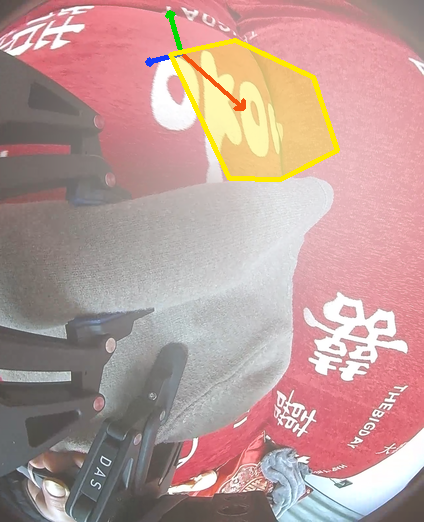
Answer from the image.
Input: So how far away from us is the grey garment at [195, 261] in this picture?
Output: 10.1 centimetres
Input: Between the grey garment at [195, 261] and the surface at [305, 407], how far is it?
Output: 52.1 centimetres
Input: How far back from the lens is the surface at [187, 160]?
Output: 18.8 centimetres
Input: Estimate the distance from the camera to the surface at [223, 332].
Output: 14.8 centimetres
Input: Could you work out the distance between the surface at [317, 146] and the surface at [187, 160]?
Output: 18.1 centimetres
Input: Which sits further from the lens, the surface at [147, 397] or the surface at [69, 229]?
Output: the surface at [147, 397]
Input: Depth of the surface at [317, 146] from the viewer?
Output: 20.7 centimetres
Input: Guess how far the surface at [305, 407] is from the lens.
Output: 36.1 centimetres
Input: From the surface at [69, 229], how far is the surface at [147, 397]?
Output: 9.7 centimetres
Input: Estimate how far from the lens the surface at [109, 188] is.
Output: 7.7 centimetres
